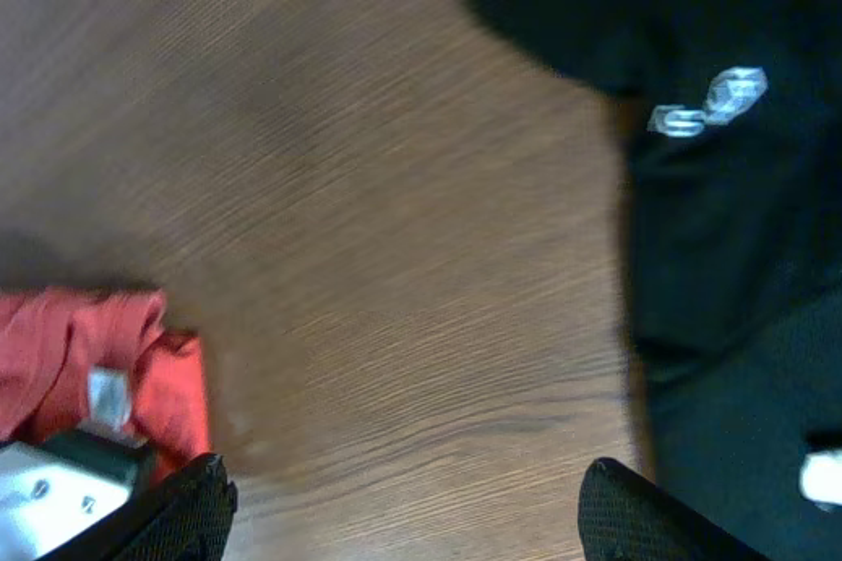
Along the hand's own axes, what displacement gets it to the small white logo near (738,83)? Measure in cm.
Move 14 centimetres right, 6 centimetres up and 16 centimetres forward.
Work out how much the end effector should move sideways and vertically to point at the T-shirt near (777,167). Measure in cm.
Shift 16 centimetres right and 3 centimetres up.
Would the T-shirt remain out ahead of the end effector after it moves 30 centimetres forward? (Y/N)
N
